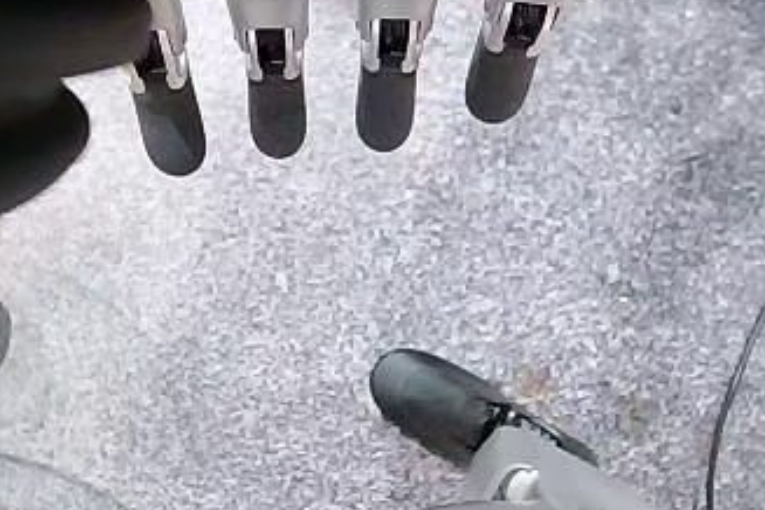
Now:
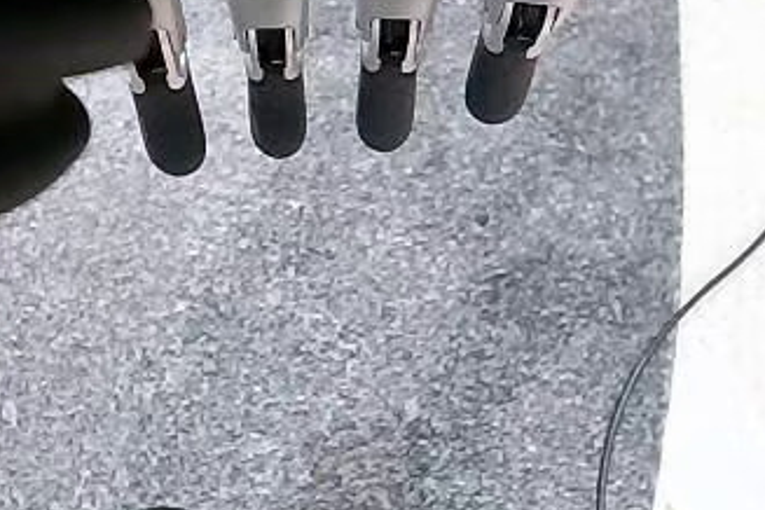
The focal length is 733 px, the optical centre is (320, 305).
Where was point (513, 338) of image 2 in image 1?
[706, 210]
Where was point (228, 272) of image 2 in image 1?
[446, 165]
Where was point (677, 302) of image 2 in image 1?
out of view
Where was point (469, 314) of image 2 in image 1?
[664, 192]
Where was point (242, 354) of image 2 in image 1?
[463, 232]
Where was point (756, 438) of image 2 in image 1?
out of view
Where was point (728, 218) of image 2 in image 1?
out of view
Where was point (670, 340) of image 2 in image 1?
out of view
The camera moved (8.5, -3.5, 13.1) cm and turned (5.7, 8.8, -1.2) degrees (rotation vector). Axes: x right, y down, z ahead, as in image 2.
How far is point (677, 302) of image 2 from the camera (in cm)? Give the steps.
In image 1: out of view, so can't triangulate
Estimated depth ≈ 55.8 cm
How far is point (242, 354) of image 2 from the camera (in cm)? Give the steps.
In image 1: (463, 232)
Lens distortion: small
Corrected for the turn = (463, 232) rotated by (-5.7, -8.8, 1.2) degrees = (349, 308)
Parallax in x = 349 − 242 = 107 px
Pixels from centre = 349 − 320 = 29 px
Depth = (focal length × move right − pixels from centre × move ahead) ÷ parallax = (733 × 8.5 − 29 × 13.1) ÷ 107 = (6230.5 − 379.9) ÷ 107 = 5850.6 ÷ 107 = 54.7 cm
